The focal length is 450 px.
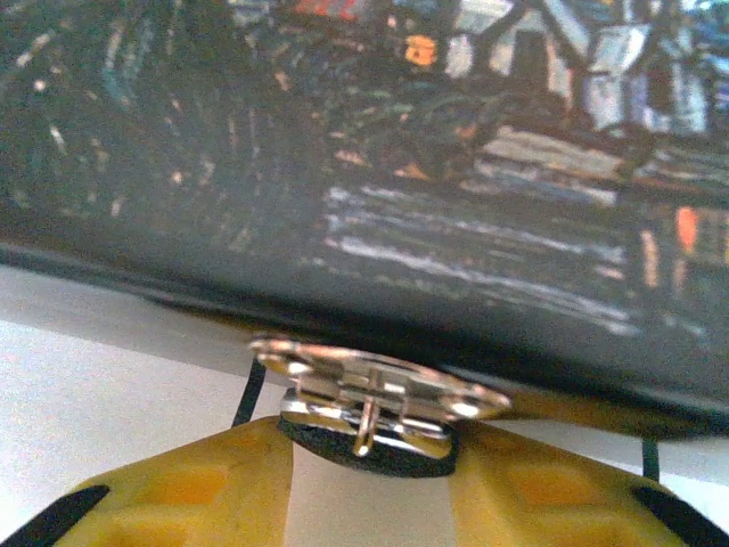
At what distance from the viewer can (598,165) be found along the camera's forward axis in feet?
0.196

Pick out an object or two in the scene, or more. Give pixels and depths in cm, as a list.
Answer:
- padlock (370,409): 6.9 cm

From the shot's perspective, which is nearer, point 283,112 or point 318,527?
point 283,112

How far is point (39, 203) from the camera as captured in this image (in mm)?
59

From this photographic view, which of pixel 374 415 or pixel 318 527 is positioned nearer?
pixel 374 415

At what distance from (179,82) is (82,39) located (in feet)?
0.050

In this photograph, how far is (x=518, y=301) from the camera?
0.189 ft

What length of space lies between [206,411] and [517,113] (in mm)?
97

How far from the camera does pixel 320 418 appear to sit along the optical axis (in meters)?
0.073

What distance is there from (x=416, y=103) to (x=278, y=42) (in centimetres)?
2.1

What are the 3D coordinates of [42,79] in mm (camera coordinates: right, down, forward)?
(-44, -27, 61)

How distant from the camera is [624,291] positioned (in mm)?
57

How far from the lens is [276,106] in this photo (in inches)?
2.37

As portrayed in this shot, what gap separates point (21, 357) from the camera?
4.55 inches

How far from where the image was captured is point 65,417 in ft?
0.363

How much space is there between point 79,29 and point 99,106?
0.012 meters

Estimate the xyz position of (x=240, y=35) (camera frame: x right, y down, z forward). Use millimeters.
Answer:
(-17, -33, 62)
